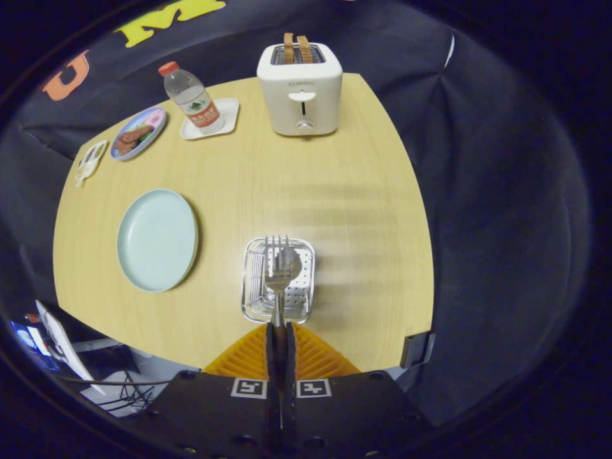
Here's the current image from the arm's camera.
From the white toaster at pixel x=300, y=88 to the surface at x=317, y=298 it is 34.9 cm.
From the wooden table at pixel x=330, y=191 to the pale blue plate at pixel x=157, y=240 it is 32.7 cm.
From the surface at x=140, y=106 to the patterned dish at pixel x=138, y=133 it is 33.2 cm.
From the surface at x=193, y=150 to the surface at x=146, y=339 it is 47.0 cm.
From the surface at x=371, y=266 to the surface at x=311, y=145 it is 26.5 cm.
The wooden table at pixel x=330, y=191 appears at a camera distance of 32.9 cm.
